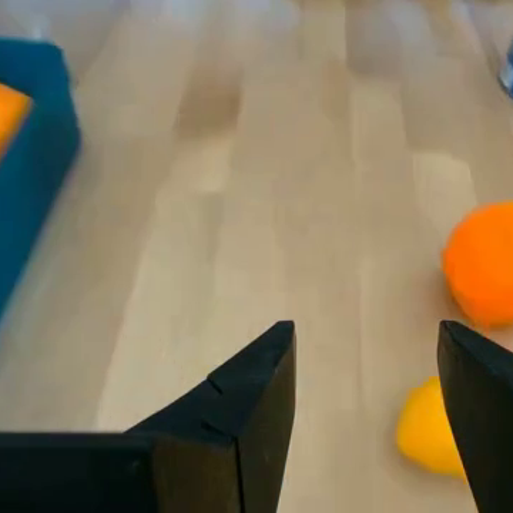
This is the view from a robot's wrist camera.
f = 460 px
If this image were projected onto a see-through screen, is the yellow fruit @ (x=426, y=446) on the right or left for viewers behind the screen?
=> left
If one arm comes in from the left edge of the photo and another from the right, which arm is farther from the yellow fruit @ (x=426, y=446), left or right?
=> left
